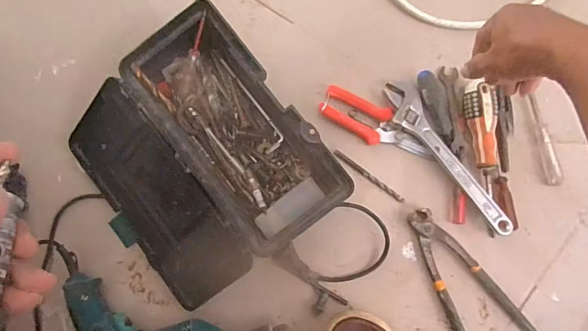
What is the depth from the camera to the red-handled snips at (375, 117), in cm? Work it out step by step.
Edges: (319, 109), (433, 158)
Actual span across the line of sight ≈ 17.1 cm
Span in the image = √((433 − 319)² + (158 − 109)²) = 124 px
Focal length ≈ 390 px
Distance from the camera = focal length × actual span ÷ span in the image = 390 × 17.1 ÷ 124 = 53.8 cm
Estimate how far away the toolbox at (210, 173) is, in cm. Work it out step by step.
Edges: (129, 52), (279, 254)
Actual span across the line of sight ≈ 33.9 cm
Span in the image = √((279 − 129)² + (254 − 52)²) = 252 px
Distance from the camera = focal length × actual span ÷ span in the image = 390 × 33.9 ÷ 252 = 52.5 cm
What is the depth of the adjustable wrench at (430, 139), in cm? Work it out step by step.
Edges: (390, 83), (500, 236)
Actual span across the line of sight ≈ 25.1 cm
Span in the image = √((500 − 390)² + (236 − 83)²) = 188 px
Distance from the camera = focal length × actual span ÷ span in the image = 390 × 25.1 ÷ 188 = 52.1 cm
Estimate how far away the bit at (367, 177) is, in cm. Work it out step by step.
Edges: (333, 151), (404, 202)
Actual span across the line of sight ≈ 12.1 cm
Span in the image = √((404 − 333)² + (202 − 151)²) = 87 px
Distance from the camera = focal length × actual span ÷ span in the image = 390 × 12.1 ÷ 87 = 54.2 cm
